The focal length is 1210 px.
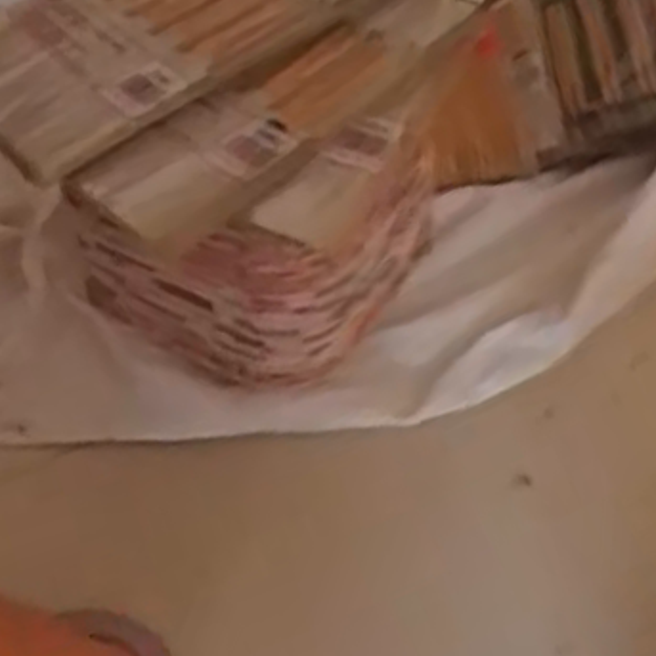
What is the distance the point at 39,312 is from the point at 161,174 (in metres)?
0.21

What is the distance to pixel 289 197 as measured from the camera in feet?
1.68

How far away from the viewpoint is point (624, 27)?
829 mm

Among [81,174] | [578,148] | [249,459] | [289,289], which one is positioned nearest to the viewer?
[81,174]

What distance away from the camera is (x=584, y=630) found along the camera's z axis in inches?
24.70

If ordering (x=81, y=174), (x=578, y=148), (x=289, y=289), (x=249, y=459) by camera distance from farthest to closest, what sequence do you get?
(x=578, y=148)
(x=249, y=459)
(x=289, y=289)
(x=81, y=174)

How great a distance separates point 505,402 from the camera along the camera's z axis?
2.291ft

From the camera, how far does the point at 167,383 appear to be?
0.69 meters

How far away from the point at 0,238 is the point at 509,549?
1.145ft

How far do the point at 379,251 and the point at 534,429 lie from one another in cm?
13.4

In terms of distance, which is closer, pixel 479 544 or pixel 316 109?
pixel 316 109

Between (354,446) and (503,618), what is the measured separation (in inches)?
4.48

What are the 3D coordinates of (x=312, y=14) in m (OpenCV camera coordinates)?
(-0.007, -0.149, 0.568)

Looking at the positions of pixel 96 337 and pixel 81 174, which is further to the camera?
pixel 96 337

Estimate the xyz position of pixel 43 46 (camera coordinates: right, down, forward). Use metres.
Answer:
(-0.139, -0.137, 0.573)

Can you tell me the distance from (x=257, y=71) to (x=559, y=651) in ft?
1.02

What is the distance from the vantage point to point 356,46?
56.2cm

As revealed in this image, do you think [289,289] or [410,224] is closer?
[289,289]

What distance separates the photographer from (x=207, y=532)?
2.100ft

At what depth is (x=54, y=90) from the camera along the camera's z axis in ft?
1.80

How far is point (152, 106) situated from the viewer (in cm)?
52.1

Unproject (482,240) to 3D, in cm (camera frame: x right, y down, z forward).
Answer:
(9.3, -5.5, 75.1)

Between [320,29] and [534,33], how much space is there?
12.37 inches
